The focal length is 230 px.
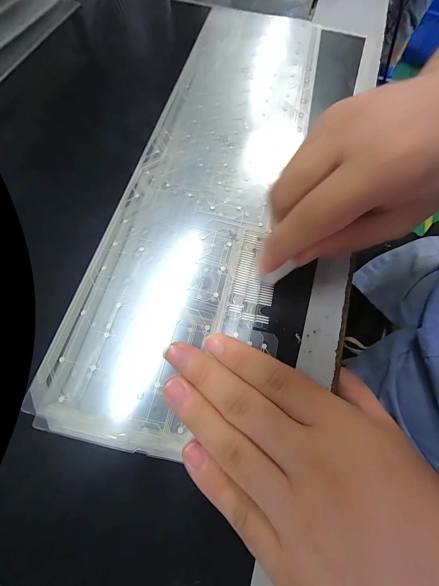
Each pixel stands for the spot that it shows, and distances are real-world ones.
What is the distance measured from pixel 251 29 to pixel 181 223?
0.258 m

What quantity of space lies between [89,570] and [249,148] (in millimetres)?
281

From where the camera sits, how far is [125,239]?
0.158 metres

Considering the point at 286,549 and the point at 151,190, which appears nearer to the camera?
the point at 286,549

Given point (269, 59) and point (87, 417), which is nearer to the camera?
point (87, 417)

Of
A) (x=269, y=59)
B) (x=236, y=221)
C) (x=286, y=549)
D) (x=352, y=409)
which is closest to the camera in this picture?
(x=286, y=549)

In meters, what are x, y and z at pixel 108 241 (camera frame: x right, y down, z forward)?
(-0.076, -0.035, 0.157)

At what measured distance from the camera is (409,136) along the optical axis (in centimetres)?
8.4

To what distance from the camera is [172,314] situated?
0.141m

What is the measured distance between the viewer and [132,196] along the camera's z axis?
17.0cm

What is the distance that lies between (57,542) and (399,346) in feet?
1.108

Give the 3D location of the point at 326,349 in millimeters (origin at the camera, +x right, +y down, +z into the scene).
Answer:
(64, 34, 138)

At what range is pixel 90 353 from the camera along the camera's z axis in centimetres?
13.3

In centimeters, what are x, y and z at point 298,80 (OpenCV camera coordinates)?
(7.7, -20.6, 21.9)

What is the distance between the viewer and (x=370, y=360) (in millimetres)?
308

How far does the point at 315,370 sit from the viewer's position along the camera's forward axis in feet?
0.441

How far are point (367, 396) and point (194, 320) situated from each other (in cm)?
11.9

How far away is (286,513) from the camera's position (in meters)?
0.097

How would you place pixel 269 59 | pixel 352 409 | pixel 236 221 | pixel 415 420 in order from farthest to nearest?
pixel 415 420, pixel 269 59, pixel 236 221, pixel 352 409

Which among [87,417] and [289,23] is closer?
[87,417]

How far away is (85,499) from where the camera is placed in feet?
0.504

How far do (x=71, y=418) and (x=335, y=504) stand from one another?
0.128 metres

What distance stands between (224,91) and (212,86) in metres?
0.013
